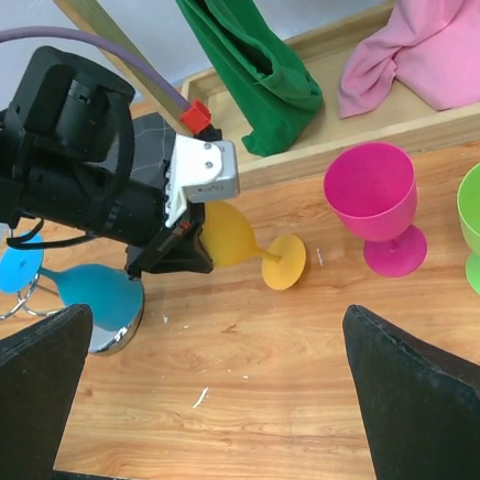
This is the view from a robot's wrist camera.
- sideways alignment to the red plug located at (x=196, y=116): 0.9 inches left
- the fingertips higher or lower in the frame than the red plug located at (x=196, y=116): lower
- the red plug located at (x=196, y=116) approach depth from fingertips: 8.3 inches
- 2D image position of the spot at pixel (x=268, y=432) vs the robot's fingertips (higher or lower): lower
